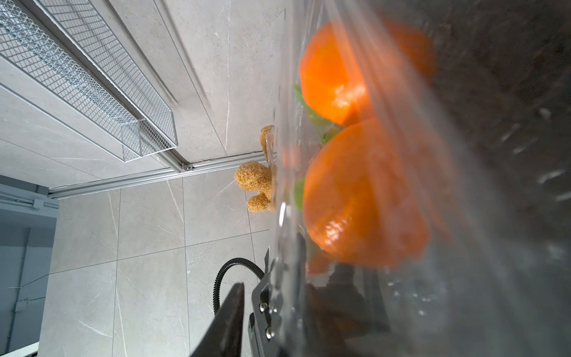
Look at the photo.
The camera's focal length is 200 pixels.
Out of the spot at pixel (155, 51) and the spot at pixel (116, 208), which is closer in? That would be the spot at pixel (155, 51).
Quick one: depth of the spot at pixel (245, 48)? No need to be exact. Roughly 0.40 m.
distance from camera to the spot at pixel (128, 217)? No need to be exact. The camera is 0.79 m from the spot at pixel (128, 217).
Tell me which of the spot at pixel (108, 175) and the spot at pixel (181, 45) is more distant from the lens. It's the spot at pixel (108, 175).
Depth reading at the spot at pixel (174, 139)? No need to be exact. The spot at pixel (174, 139) sits about 0.47 m away.
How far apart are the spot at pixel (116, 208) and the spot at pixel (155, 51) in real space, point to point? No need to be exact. Around 0.67 m, point to point.
